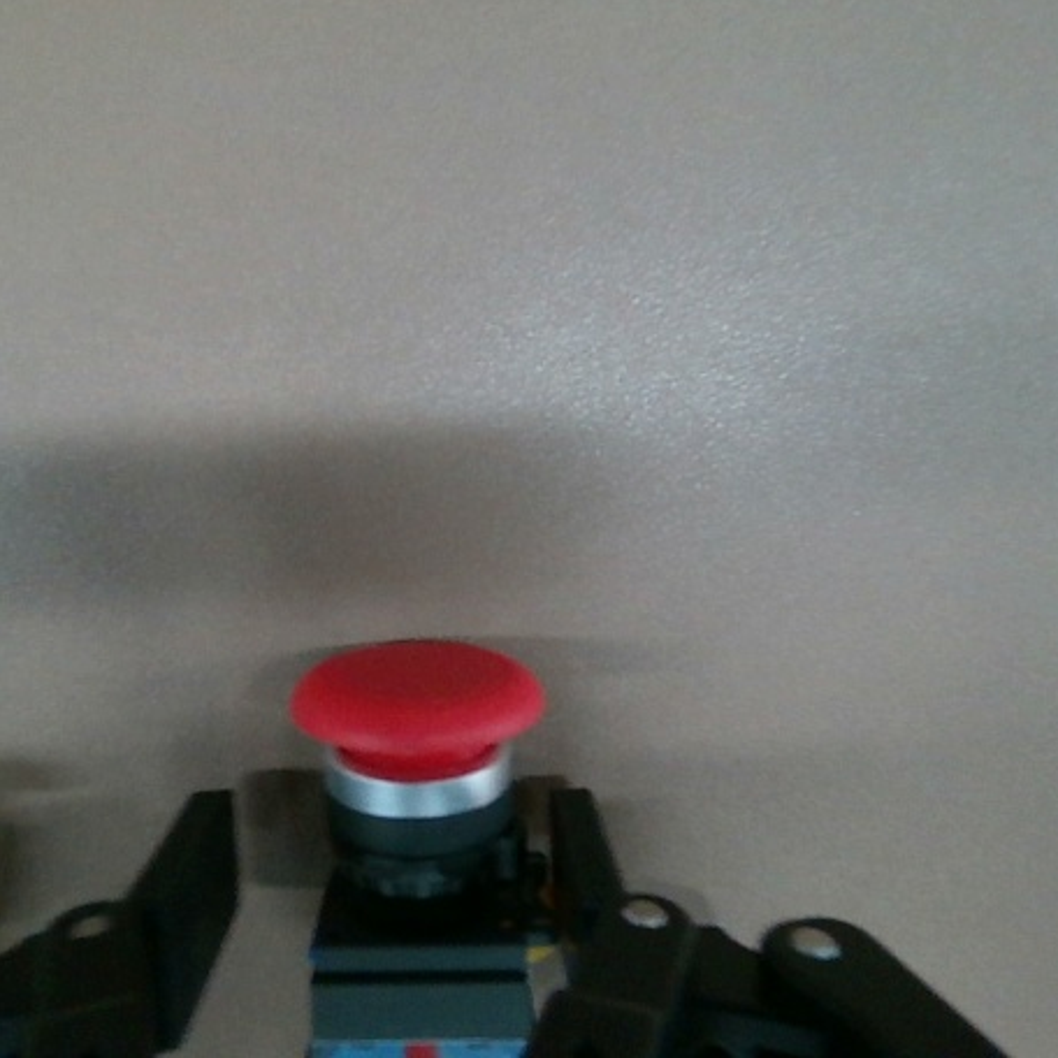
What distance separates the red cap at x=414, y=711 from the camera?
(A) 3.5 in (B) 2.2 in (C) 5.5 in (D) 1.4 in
(C)
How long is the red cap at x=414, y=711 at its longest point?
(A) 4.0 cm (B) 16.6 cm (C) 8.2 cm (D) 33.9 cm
(A)
